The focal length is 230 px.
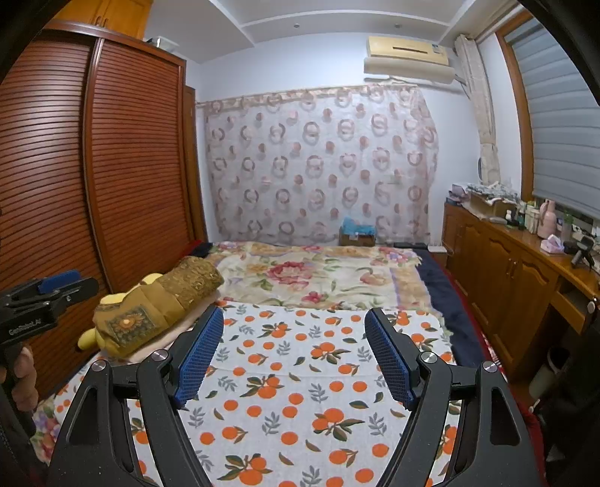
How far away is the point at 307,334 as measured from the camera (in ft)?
1.346

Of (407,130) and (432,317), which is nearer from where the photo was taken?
(432,317)

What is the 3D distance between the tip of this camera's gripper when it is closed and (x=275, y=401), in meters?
0.234

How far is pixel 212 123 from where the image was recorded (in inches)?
81.14

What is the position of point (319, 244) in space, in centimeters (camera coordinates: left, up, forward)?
(-25.1, 3.5, 230.7)

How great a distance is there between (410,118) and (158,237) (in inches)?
87.57

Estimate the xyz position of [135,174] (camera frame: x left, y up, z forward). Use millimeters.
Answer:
(792, 370, 915)

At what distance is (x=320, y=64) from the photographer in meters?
1.680

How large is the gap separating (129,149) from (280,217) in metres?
1.605

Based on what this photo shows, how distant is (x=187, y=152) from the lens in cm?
129.0

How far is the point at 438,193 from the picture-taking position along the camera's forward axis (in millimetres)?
1889

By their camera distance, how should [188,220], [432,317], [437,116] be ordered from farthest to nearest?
[437,116]
[188,220]
[432,317]

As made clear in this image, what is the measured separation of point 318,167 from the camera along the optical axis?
2057mm

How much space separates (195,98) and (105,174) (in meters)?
1.864

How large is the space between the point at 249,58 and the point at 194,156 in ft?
4.005

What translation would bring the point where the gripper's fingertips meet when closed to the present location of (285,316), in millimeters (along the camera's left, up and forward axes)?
(20, -106, 338)

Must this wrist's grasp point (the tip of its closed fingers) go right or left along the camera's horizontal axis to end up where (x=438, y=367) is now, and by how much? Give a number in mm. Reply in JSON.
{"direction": "right", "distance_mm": 51}

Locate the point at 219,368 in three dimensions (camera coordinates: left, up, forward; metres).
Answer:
(0.126, -0.201, 0.335)

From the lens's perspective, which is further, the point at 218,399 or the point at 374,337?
the point at 218,399

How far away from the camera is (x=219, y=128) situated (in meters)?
2.071

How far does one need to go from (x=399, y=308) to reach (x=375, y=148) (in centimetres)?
156.9

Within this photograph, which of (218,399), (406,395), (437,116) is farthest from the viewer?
(437,116)

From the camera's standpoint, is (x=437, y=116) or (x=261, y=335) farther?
(x=437, y=116)

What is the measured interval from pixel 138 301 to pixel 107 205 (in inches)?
26.35

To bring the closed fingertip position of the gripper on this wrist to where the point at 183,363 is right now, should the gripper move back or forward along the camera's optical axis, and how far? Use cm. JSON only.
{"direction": "back", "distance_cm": 6.3}

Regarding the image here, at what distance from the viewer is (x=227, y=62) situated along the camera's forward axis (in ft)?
5.938

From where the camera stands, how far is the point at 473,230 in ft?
4.554
